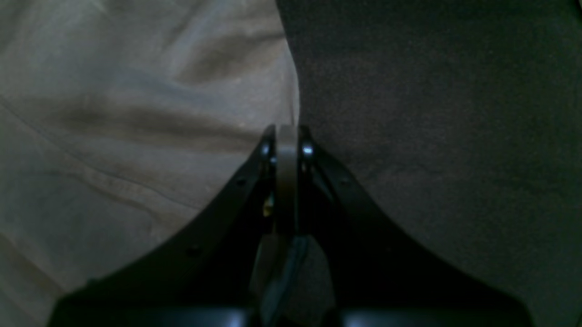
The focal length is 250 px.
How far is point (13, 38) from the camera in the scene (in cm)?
12.0

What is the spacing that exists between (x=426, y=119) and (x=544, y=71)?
8.4 centimetres

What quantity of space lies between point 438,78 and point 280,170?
11.6 centimetres

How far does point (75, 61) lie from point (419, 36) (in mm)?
183

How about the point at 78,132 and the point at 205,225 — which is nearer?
the point at 205,225

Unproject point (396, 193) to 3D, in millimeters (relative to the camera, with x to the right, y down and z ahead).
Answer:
(63, 18, 148)

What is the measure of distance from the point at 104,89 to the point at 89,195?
54mm

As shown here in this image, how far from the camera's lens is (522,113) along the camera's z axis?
0.153 meters

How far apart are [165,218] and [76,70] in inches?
3.41

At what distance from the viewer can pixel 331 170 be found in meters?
0.089

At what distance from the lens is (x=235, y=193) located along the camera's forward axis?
79 mm

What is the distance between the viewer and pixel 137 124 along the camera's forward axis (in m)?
0.123

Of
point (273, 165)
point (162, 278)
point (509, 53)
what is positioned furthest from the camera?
point (509, 53)

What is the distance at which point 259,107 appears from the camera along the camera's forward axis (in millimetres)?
125

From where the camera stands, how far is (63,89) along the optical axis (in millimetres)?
124

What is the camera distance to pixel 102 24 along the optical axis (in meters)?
0.123

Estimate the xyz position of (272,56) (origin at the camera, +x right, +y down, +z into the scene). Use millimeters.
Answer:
(-10, -57, 133)

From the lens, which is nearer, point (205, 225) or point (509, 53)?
point (205, 225)

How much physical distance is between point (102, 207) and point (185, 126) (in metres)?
0.059

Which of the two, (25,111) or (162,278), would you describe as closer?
(162,278)

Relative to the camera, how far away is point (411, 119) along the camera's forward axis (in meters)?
0.145

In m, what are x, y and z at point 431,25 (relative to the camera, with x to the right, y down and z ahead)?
(0.081, -0.080, 0.142)

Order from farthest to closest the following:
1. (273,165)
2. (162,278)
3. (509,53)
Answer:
1. (509,53)
2. (273,165)
3. (162,278)
